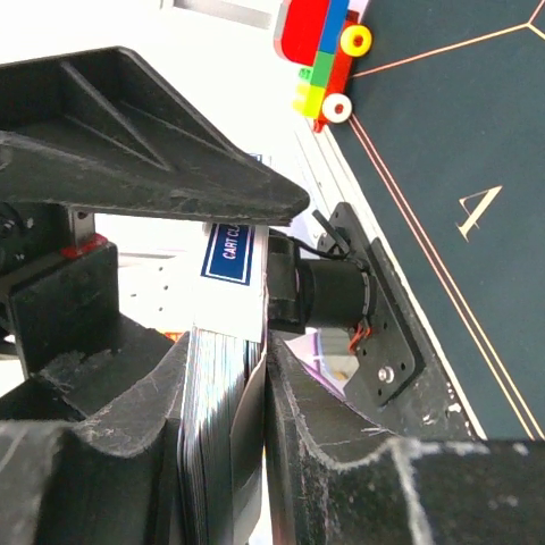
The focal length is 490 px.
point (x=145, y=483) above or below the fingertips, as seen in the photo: Below.
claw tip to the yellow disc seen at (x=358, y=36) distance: 43.4 cm.
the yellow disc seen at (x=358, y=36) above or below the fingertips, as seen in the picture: Above.
